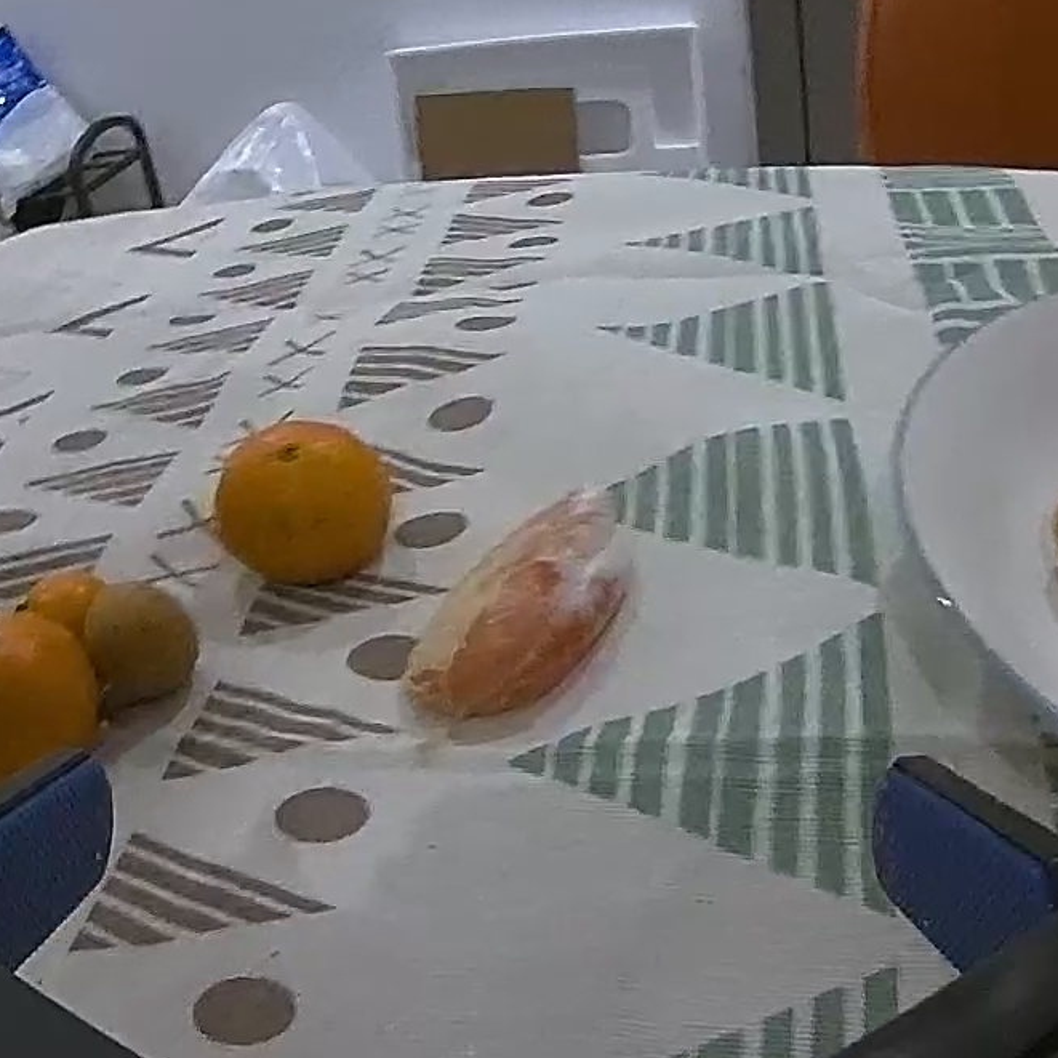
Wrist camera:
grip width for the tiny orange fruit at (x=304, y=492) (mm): 42
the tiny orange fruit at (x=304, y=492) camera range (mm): 276
